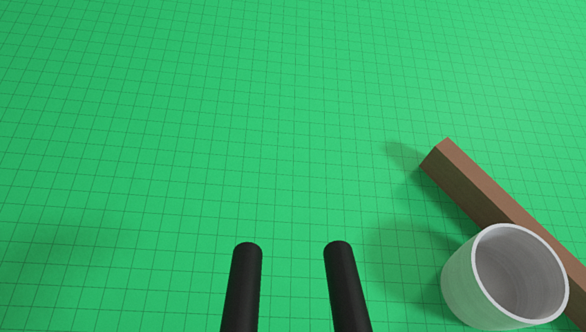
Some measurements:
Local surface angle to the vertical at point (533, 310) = 3°
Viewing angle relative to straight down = 31°
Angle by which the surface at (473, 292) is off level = 89°
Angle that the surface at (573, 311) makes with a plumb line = 0°
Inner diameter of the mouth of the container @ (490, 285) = 0.041m
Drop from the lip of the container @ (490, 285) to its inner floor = 0.032m
